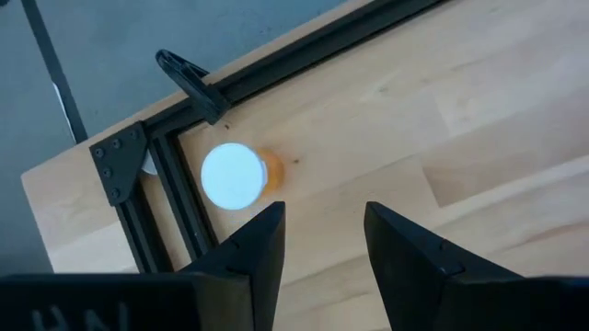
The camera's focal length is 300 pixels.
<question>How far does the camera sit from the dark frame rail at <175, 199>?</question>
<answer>About 26.2 cm</answer>
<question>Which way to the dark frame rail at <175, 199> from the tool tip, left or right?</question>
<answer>Left</answer>
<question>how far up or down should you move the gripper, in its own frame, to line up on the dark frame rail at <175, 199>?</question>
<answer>Down 5.9 cm</answer>
